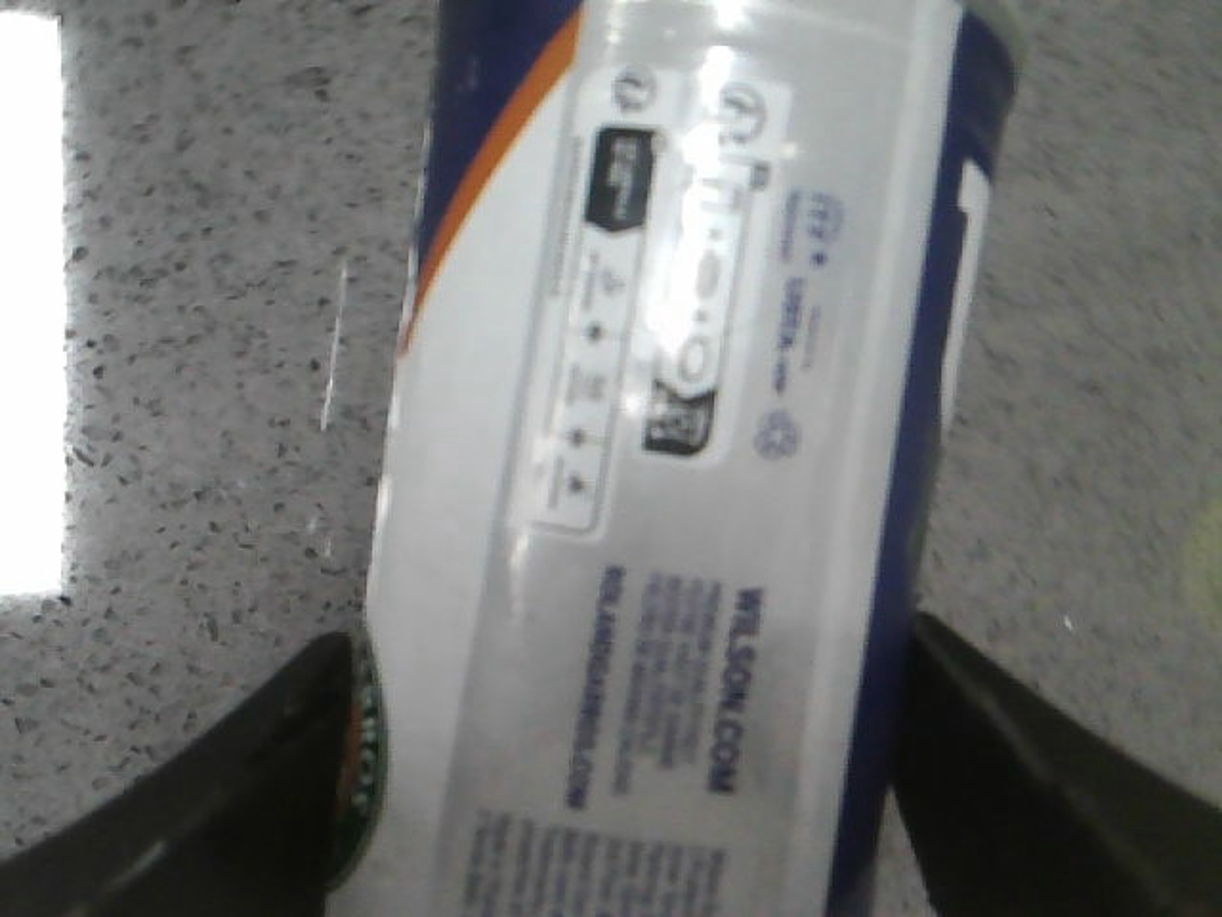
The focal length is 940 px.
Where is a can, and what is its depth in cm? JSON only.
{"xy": [701, 228], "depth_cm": 8.3}
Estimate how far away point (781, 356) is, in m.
0.08
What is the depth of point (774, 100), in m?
0.08
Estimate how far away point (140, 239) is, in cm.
18.8
